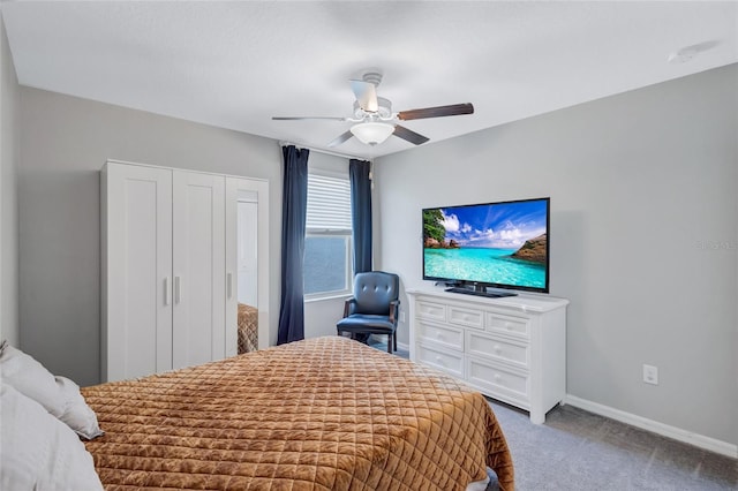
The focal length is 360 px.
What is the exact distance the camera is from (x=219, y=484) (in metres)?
1.20

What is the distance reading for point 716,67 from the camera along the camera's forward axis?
2385 mm

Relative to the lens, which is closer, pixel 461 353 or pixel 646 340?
pixel 646 340

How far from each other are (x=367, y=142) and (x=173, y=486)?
218 cm

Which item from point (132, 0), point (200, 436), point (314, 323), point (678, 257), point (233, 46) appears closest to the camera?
point (200, 436)

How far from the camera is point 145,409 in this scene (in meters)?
1.69

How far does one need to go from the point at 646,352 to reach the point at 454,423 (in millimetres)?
1917

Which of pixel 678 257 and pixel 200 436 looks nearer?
pixel 200 436

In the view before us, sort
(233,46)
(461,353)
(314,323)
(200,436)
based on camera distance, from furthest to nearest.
(314,323)
(461,353)
(233,46)
(200,436)

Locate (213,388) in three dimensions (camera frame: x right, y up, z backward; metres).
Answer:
(-0.82, -0.76, -1.92)

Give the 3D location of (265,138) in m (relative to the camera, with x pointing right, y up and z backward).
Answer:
(-1.13, 1.16, -3.98)

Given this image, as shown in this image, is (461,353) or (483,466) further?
(461,353)

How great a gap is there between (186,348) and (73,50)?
222 centimetres

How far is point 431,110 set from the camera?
2287 mm

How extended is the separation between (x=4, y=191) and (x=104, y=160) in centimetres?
107

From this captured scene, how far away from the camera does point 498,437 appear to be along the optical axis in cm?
194

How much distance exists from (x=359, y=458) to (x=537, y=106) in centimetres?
300

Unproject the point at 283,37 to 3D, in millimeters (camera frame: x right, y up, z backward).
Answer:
(-478, 1158, -2029)

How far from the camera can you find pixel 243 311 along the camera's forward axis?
3.39 metres

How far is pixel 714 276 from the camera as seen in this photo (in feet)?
7.87

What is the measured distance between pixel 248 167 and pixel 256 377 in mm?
2466

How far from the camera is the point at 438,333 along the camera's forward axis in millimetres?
3514

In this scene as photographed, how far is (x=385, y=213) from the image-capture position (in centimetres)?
484
